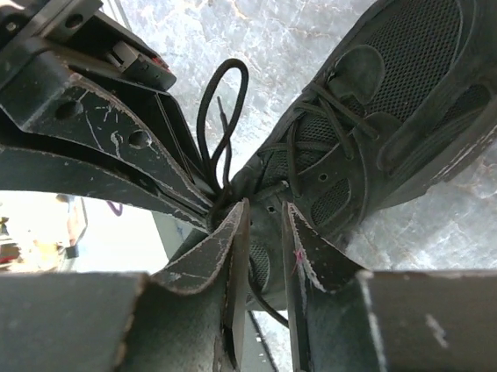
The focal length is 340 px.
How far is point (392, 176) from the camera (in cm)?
17.7
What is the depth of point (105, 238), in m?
0.65
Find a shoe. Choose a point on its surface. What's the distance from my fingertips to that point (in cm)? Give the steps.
Where the fingertips would meet: pixel (266, 210), depth ≈ 14.9 cm
Shoe: pixel (417, 89), depth ≈ 15.7 cm
Ahead = object depth − fingertip depth = 15.7 − 14.9 = 0.8 cm
Right of the fingertips ≈ 6.9 cm
Down from the fingertips ≈ -5.4 cm
Distance = √(ahead² + right² + down²) = √(0.8² + 6.9² + (-5.4)²) = 8.8 cm
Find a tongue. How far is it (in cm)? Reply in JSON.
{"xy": [355, 82], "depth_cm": 16.9}
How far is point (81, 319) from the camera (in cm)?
3.2
